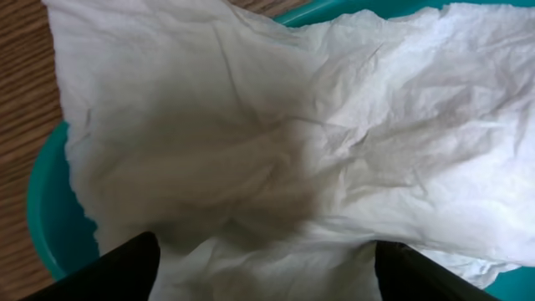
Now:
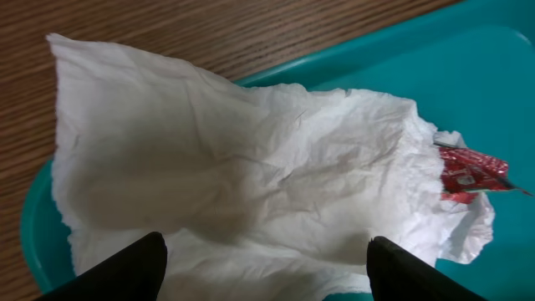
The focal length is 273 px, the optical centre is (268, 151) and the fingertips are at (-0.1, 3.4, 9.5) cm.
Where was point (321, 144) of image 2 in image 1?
[408, 90]
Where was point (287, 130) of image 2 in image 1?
[359, 75]
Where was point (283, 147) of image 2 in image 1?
[354, 99]
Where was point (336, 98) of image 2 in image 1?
[425, 21]
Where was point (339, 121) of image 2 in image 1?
[432, 56]
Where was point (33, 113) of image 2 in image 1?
[33, 82]
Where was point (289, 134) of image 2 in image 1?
[361, 80]
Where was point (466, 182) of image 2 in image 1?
out of view
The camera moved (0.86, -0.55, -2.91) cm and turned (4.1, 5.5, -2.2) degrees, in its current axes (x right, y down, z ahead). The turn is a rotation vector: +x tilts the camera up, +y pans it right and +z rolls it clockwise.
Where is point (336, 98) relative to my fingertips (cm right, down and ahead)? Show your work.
In image 1: (425, 21)
Lens distortion: small
Without the rotation = (425, 21) rotated by (-4.1, -5.5, 2.2) degrees = (392, 55)
Shift in x = 392 − 336 = 56 px
Pixels from centre = 392 − 268 = 124 px
Depth = (focal length × move right − pixels from centre × move ahead) ÷ shift = (273 × 0.86 − 124 × (-2.91)) ÷ 56 = (234.78 − (-360.84)) ÷ 56 = 595.62 ÷ 56 = 10.6 cm
Right of the camera = (x − centre x) × depth ÷ focal length = (336 − 268) × 10.6 ÷ 273 = 2.6 cm
Down from the camera = (y − centre y) × depth ÷ focal length = (98 − 151) × 10.6 ÷ 273 = -2.1 cm
Offset = (right, down, depth) − fingertips = (2.6, -2.1, 10.6) − (-0.1, 3.4, 9.5) = (2.7, -5.5, 1.1) cm
Between the fingers? no
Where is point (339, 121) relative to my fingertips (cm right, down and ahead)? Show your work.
In image 1: (432, 56)
Lens distortion: small
Without the rotation = (432, 56) rotated by (-4.1, -5.5, 2.2) degrees = (398, 87)
Shift in x = 398 − 339 = 59 px
Pixels from centre = 398 − 268 = 130 px
Depth = (focal length × move right − pixels from centre × move ahead) ÷ shift = (273 × 0.86 − 130 × (-2.91)) ÷ 59 = (234.78 − (-378.3)) ÷ 59 = 613.08 ÷ 59 = 10.4 cm
Right of the camera = (x − centre x) × depth ÷ focal length = (339 − 268) × 10.4 ÷ 273 = 2.7 cm
Down from the camera = (y − centre y) × depth ÷ focal length = (121 − 151) × 10.4 ÷ 273 = -1.1 cm
Offset = (right, down, depth) − fingertips = (2.7, -1.1, 10.4) − (-0.1, 3.4, 9.5) = (2.8, -4.5, 0.9) cm
Between the fingers? no
